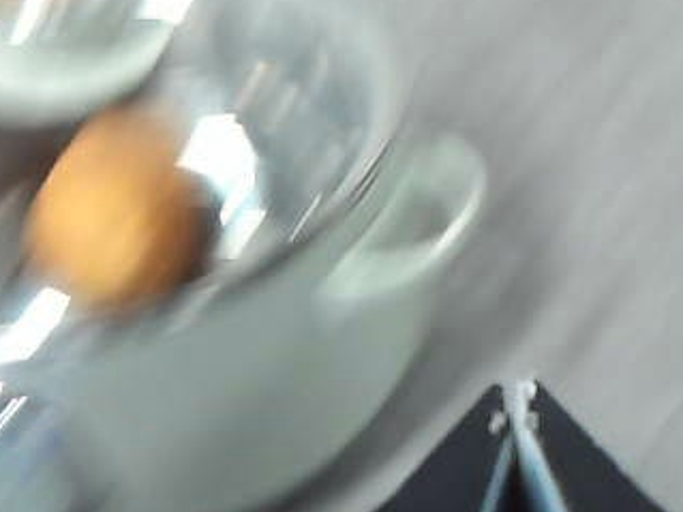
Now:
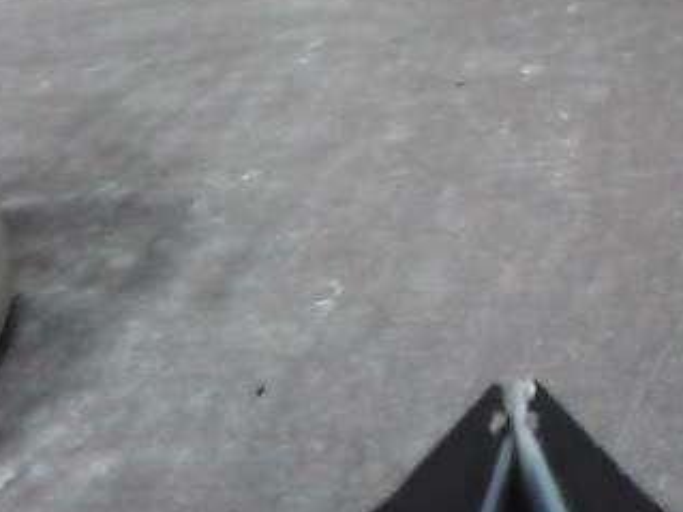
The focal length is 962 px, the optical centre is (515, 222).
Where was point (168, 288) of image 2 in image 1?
[551, 308]
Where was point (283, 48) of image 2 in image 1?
[660, 35]
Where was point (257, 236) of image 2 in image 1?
[625, 284]
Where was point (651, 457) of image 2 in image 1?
out of view
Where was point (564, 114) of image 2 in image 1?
out of view
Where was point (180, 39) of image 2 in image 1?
out of view
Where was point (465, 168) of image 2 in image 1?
out of view
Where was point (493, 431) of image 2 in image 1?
on the gripper
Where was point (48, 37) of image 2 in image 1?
out of view
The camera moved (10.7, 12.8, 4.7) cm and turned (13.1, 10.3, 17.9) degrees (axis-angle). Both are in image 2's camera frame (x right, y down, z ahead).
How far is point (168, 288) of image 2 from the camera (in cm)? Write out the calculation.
Match in image 1: (551, 308)
Lens distortion: small
Without the rotation = (551, 308) rotated by (-13.1, -10.3, -17.9) degrees = (439, 548)
Disparity in x = 439 − 168 = 271 px
Pixels from centre = 439 − 515 = -76 px
Depth = (focal length × move right − pixels from centre × move ahead) / disparity = (962 × 10.7 − (-76) × 4.7) / 271 = (10293.4 − (-357.2)) / 271 = 10650.6 / 271 = 39.3 cm
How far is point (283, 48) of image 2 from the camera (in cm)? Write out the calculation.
Match in image 1: (660, 35)
Lens distortion: small
Without the rotation = (660, 35) rotated by (-13.1, -10.3, -17.9) degrees = (458, 247)
Disparity in y = 247 − 48 = 199 px
Pixels from centre = 247 − 222 = 25 px
Depth = (focal length × move down − pixels from centre × move ahead) / disparity = (962 × 12.8 − 25 × 4.7) / 199 = (12313.6 − 117.5) / 199 = 12196.1 / 199 = 61.3 cm
